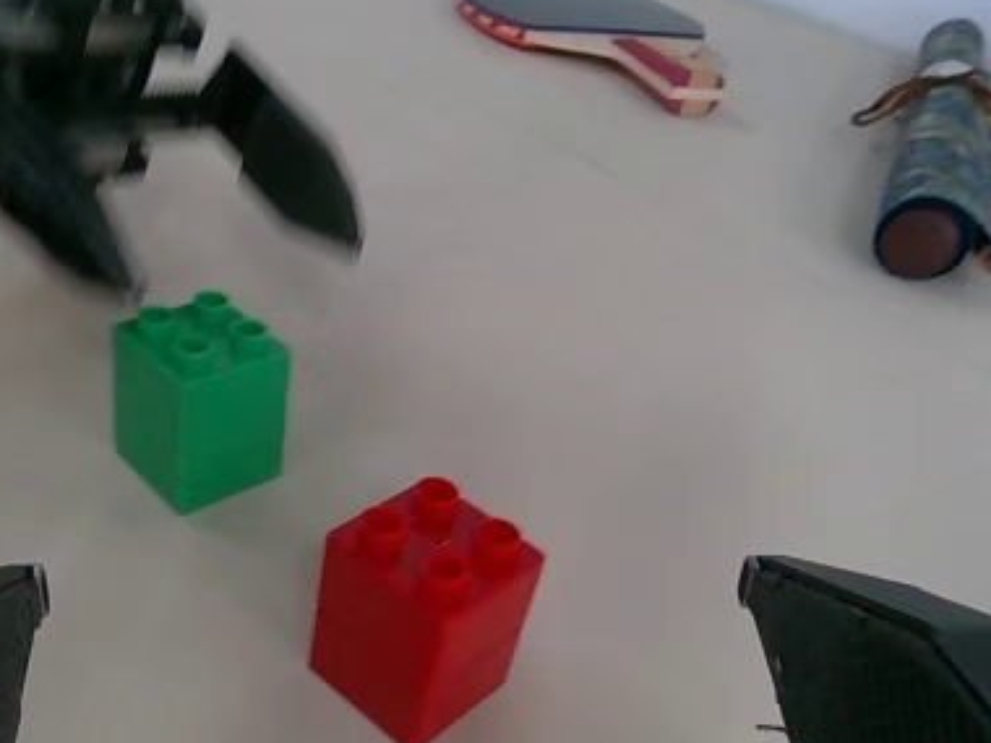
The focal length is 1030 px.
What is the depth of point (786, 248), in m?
0.43
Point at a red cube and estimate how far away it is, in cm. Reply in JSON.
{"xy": [428, 580], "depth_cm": 19.0}
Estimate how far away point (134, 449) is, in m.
0.26
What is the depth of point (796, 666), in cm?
9.5
